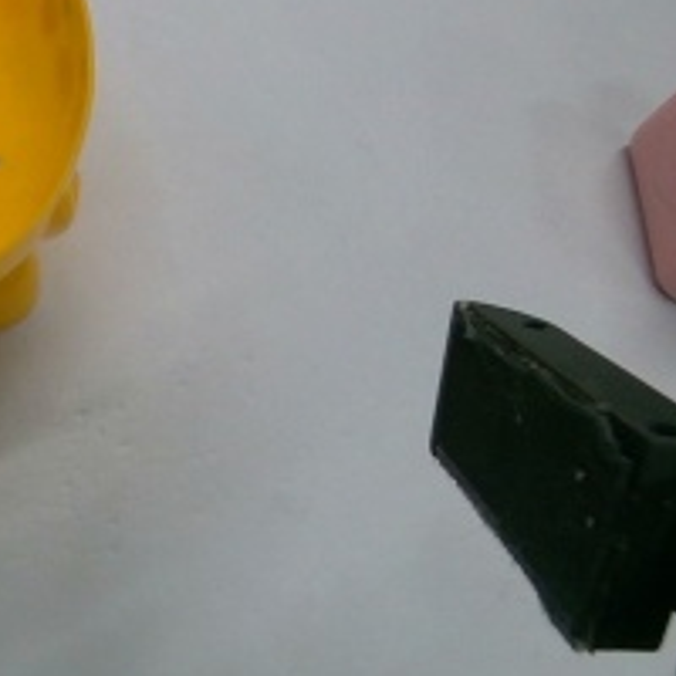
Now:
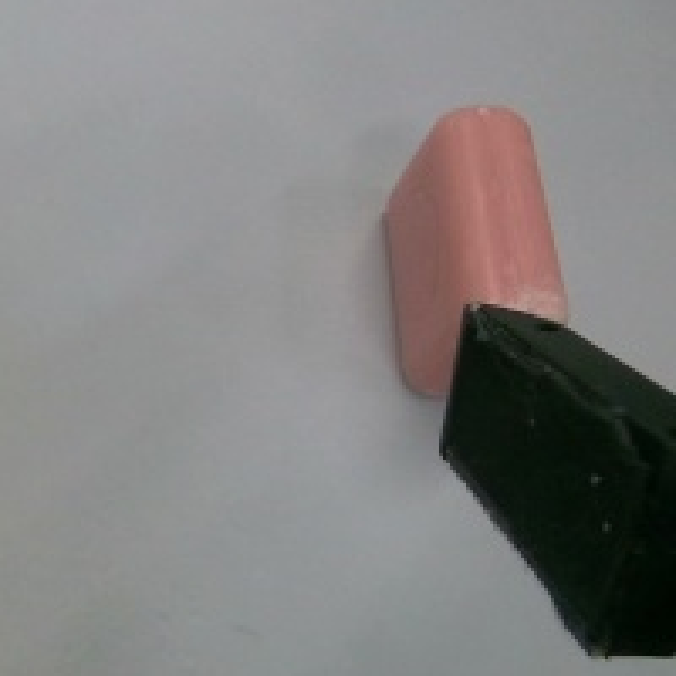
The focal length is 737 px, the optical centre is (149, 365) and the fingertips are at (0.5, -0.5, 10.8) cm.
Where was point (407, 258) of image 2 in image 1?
[661, 177]
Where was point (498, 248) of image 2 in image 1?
out of view
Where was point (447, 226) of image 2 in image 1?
out of view
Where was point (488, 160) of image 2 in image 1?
out of view
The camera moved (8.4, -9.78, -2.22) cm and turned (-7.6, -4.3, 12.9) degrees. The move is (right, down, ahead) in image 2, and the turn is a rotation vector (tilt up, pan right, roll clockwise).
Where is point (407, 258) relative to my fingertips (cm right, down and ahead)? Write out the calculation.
Match in image 1: (661, 177)
Lens distortion: small
Corrected for the turn = (661, 177) rotated by (7.6, 4.3, -12.9) degrees = (706, -77)
Disparity in y = -77 − 258 = -335 px
Pixels from centre = -77 − 365 = -442 px
Depth = (focal length × move down − pixels from centre × move ahead) / disparity = (737 × (-9.78) − (-442) × (-2.22)) / (-335) = (-7207.86 − 981.24) / (-335) = -8189.1 / (-335) = 24.4 cm
Right of the camera = (x − centre x) × depth / focal length = (407 − 149) × 24.4 / 737 = 8.5 cm
Down from the camera = (y − centre y) × depth / focal length = (258 − 365) × 24.4 / 737 = -3.5 cm
From the fingertips = (right, down, depth) − fingertips = (8.5, -3.5, 24.4) − (0.5, -0.5, 10.8) = (8.0, -3.0, 13.6) cm
If I closed now, would that point be between the fingertips? no
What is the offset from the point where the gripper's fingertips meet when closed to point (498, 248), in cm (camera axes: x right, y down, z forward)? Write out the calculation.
Match in image 1: out of view, so can't triangulate
Depth ≈ 19.8 cm
Right of the camera = (x − centre x) × depth / focal length = (498 − 149) × 19.8 / 737 = 9.4 cm
Down from the camera = (y − centre y) × depth / focal length = (248 − 365) × 19.8 / 737 = -3.1 cm
From the fingertips = (right, down, depth) − fingertips = (9.4, -3.1, 19.8) − (0.5, -0.5, 10.8) = (8.9, -2.6, 9.0) cm
If I closed now, would that point be between the fingertips? no
